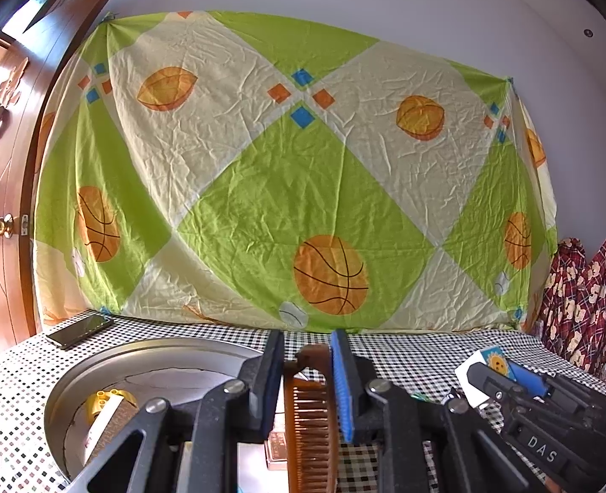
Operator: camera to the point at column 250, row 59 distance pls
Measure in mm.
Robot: 446 mm
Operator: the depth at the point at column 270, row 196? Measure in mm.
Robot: 470 mm
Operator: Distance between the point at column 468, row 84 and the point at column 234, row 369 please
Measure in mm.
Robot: 860 mm
